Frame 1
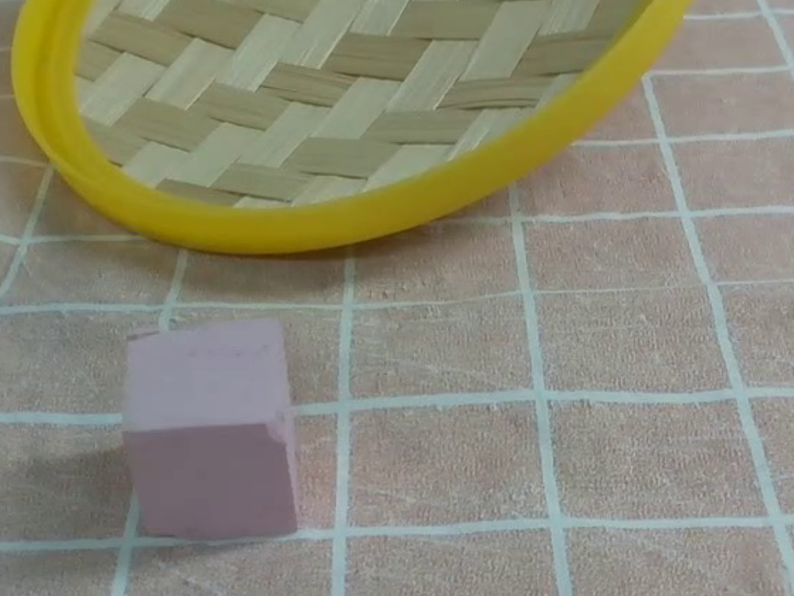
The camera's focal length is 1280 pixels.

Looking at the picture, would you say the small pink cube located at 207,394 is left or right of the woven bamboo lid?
left
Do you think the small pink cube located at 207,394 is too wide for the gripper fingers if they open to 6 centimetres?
No.
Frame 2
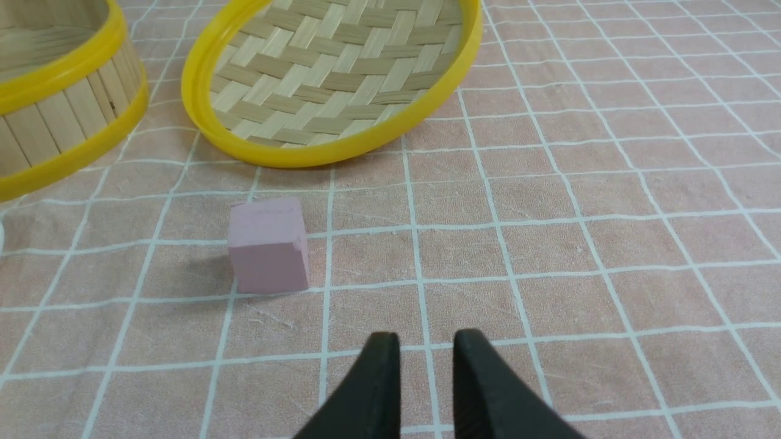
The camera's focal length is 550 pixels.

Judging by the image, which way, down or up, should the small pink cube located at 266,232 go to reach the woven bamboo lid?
up
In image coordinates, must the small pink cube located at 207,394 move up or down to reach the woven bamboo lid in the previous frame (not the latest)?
up
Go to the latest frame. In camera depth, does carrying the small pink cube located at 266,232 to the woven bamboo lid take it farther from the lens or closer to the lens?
farther
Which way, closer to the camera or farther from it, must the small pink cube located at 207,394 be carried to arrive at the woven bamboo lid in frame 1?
farther
